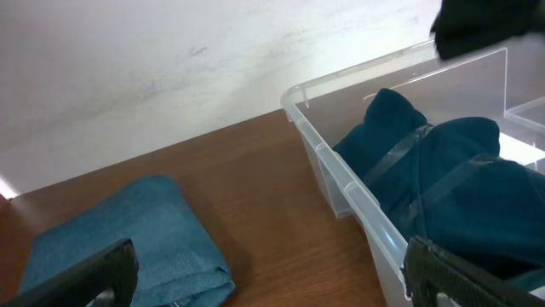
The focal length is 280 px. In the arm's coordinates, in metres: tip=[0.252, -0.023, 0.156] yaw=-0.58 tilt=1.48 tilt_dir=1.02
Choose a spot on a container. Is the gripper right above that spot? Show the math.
Container: pixel (487, 84)
Spot straight below the gripper: below the picture
Offset right in the picture ≈ 0.258 m
Offset up in the picture ≈ 0.289 m
Picture right, in the arm's axes = (cos(yaw), sin(yaw)) = (cos(-0.58), sin(-0.58)) = (0.836, -0.548)
Picture up, in the arm's axes = (-sin(yaw), cos(yaw)) = (0.548, 0.836)
Move = offset right · picture right + offset up · picture up = 0.258 · (0.836, -0.548) + 0.289 · (0.548, 0.836) = (0.374, 0.100) m
Goal = tip + move = (0.252, -0.023) + (0.374, 0.100) = (0.626, 0.077) m
Distance to move = √(0.374² + 0.100²) = 0.387 m
Lined up (within 0.02 m)? 0.387 ≥ 0.02, so no
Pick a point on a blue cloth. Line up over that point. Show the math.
Blue cloth: pixel (145, 214)
Spot straight below the gripper: below the picture
Offset right in the picture ≈ -0.192 m
Offset up in the picture ≈ 0.180 m
Picture right, in the arm's axes = (cos(yaw), sin(yaw)) = (cos(-0.58), sin(-0.58)) = (0.836, -0.548)
Picture up, in the arm's axes = (-sin(yaw), cos(yaw)) = (0.548, 0.836)
Move = offset right · picture right + offset up · picture up = -0.192 · (0.836, -0.548) + 0.180 · (0.548, 0.836) = (-0.062, 0.256) m
Goal = tip + move = (0.252, -0.023) + (-0.062, 0.256) = (0.190, 0.233) m
Distance to move = √((-0.062)² + 0.256²) = 0.263 m
Lined up before the move (within 0.02 m)? 0.263 ≥ 0.02, so no
